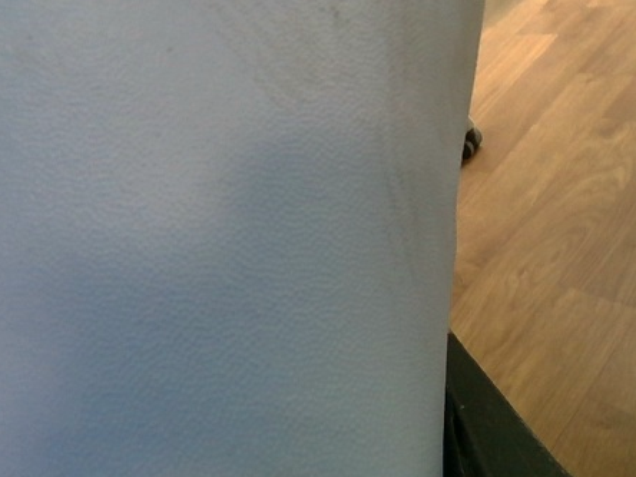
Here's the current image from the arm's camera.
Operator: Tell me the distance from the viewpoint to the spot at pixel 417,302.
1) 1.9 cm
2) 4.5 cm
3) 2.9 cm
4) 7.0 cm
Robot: 4)
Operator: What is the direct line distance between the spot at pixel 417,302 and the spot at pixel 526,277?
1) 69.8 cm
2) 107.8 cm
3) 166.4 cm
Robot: 1)
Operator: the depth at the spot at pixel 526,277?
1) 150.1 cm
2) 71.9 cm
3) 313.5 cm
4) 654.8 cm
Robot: 2)
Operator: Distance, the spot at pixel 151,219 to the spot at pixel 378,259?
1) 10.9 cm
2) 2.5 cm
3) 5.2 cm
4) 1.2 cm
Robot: 2)
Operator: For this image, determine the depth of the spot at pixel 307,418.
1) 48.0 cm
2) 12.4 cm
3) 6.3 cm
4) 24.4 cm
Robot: 3)
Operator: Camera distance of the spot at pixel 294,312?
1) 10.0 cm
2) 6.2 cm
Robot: 2)
